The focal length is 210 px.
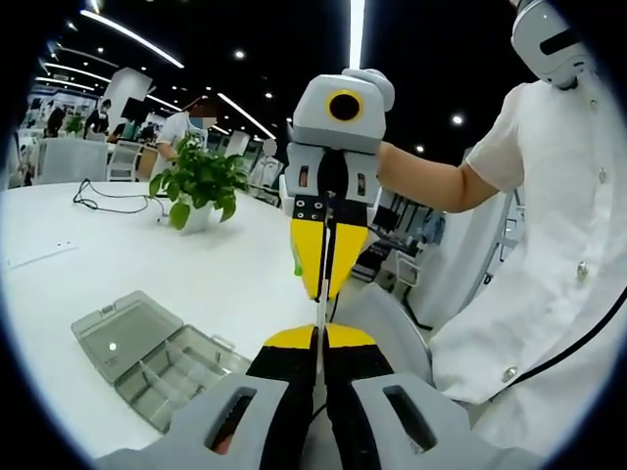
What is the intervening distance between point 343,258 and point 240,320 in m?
0.32

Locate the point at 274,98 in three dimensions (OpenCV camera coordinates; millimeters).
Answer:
(-951, -3003, 3783)

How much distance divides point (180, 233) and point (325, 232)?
62.7cm

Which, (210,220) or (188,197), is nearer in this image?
(188,197)

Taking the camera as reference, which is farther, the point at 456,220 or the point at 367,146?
the point at 456,220

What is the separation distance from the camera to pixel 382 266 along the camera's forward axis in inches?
110.43

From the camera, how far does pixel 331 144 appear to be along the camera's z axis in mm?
164

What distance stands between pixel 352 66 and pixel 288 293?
2.69 metres

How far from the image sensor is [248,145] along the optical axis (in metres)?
4.73

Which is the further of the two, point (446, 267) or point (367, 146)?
point (446, 267)

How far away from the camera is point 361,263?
2.91m

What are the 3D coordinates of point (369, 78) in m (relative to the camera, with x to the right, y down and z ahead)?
(0.046, -0.139, 0.142)

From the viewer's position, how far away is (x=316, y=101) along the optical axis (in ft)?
0.43

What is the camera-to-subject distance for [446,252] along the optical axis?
2.11 m

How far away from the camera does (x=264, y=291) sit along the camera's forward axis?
48.7 centimetres

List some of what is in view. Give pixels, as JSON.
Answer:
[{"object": "clear divider", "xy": [318, 308]}]

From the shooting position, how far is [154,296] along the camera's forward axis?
0.923ft
